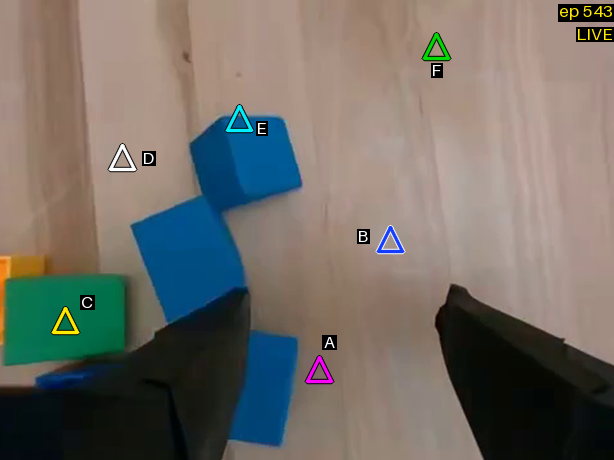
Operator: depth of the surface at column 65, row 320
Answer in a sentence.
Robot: Its depth is about 14.3 centimeters.
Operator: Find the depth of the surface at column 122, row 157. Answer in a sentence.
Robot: I'd estimate 17.0 centimeters.
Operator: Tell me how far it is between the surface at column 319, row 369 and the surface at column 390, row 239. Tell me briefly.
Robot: Approximately 5.8 centimeters.
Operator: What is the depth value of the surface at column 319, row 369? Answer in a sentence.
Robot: It's 15.9 centimeters away.
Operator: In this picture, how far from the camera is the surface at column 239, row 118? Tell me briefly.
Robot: 14.7 centimeters or so.
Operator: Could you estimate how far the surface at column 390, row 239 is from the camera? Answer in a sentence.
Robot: That's 16.2 centimeters.
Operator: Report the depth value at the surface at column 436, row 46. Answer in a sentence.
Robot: The depth is 16.6 centimeters.
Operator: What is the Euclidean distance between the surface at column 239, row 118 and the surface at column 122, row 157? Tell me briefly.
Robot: Straight line: 5.8 centimeters.
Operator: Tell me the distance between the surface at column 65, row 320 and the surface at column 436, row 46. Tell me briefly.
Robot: Looks like 17.4 centimeters.
